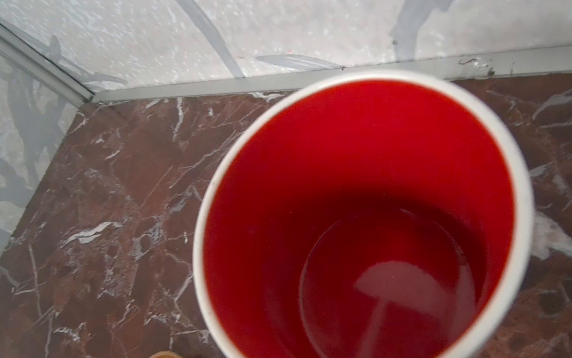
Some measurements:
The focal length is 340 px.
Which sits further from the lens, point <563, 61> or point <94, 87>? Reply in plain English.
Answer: Point <94, 87> is the farther one.
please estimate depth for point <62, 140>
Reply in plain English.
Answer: Looks like 597 mm.
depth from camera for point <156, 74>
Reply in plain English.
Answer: Depth: 517 mm.
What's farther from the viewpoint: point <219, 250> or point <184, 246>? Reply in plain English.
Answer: Point <184, 246> lies farther out.
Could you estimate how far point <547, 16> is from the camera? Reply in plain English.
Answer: Somewhere near 235 mm.
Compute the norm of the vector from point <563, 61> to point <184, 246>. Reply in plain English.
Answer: Approximately 325 mm.
